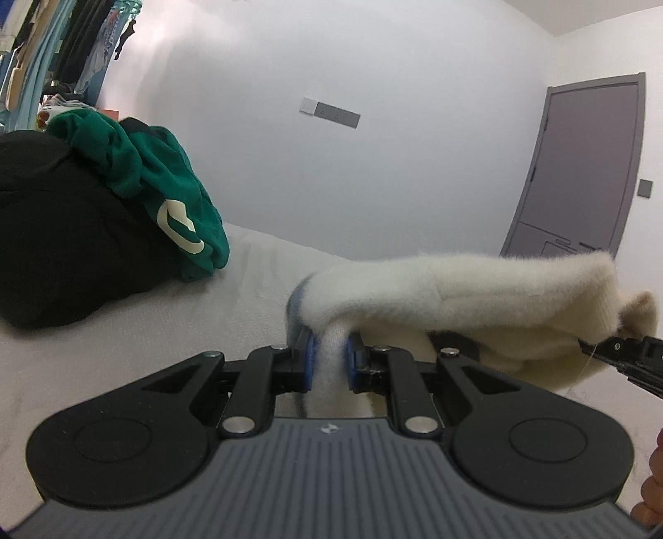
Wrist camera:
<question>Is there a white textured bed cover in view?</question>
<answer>yes</answer>
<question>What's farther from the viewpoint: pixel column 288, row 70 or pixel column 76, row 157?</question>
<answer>pixel column 288, row 70</answer>
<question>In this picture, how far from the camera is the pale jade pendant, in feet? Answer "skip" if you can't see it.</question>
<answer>skip</answer>
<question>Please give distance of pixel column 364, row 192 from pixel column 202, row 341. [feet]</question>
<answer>approx. 5.0 ft</answer>
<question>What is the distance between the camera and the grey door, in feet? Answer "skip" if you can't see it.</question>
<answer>approx. 4.2 ft</answer>
